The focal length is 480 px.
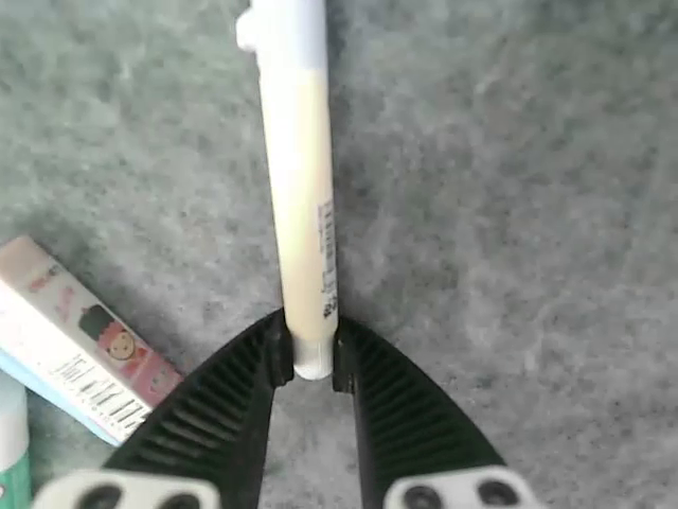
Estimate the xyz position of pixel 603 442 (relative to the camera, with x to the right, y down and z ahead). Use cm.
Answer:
(6.7, 4.9, 12.6)

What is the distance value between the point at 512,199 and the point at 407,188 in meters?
0.021

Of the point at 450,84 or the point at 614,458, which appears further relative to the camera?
the point at 614,458

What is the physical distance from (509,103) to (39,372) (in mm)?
119

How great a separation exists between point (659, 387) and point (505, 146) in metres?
0.074

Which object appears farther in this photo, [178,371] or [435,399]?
[178,371]

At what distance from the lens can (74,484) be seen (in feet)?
0.235

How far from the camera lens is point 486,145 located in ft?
0.305

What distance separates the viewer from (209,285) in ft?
0.369

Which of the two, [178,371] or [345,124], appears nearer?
[345,124]

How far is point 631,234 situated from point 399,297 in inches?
1.97

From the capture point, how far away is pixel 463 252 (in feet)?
0.340

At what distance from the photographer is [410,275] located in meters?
0.107

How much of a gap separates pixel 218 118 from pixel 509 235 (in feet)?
0.211

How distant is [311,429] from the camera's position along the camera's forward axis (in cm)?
13.0

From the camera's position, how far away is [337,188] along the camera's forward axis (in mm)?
99

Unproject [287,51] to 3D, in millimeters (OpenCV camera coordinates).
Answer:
(-10, -34, 81)

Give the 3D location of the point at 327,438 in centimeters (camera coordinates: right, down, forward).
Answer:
(-0.6, 5.0, 13.1)

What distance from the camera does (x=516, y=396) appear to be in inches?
4.74

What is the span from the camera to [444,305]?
4.32 inches

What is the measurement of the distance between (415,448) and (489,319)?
0.037 m
